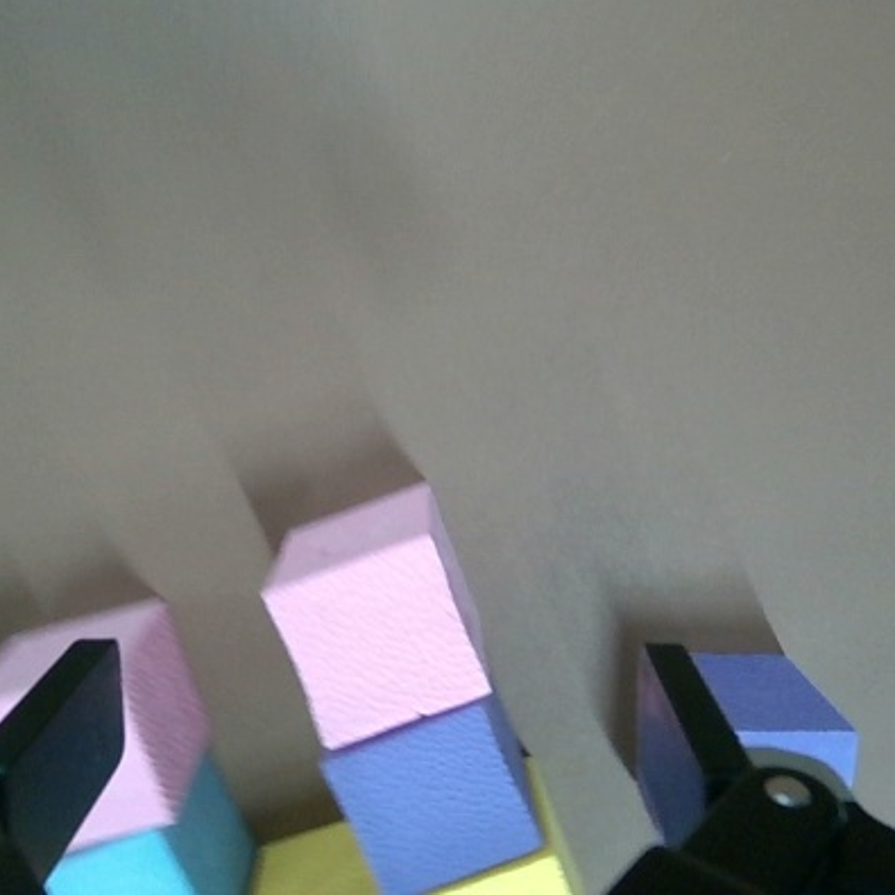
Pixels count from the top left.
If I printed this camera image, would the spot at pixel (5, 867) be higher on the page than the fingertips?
no
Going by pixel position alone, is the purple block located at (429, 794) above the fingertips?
no
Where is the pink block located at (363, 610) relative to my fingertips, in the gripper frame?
left 14 mm, then down 31 mm, then forward 123 mm
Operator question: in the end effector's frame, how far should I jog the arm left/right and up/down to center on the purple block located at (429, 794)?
right 8 mm, then down 98 mm
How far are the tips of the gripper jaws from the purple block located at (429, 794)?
161 mm
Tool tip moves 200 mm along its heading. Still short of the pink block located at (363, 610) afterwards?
no
